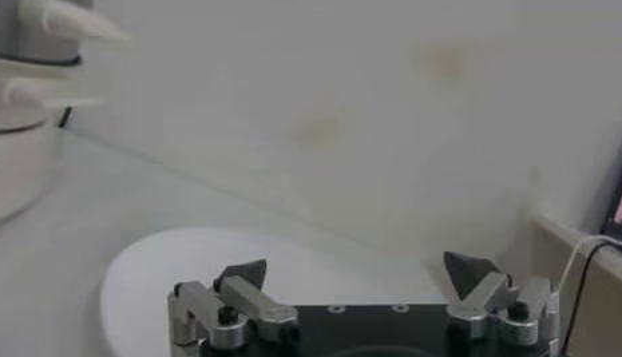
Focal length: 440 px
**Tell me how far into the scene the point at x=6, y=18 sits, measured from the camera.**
About 30.2 cm.

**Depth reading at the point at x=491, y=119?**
About 69.4 cm.

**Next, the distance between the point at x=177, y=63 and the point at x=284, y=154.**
About 20.9 cm.

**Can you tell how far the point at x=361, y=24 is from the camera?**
About 65.6 cm.

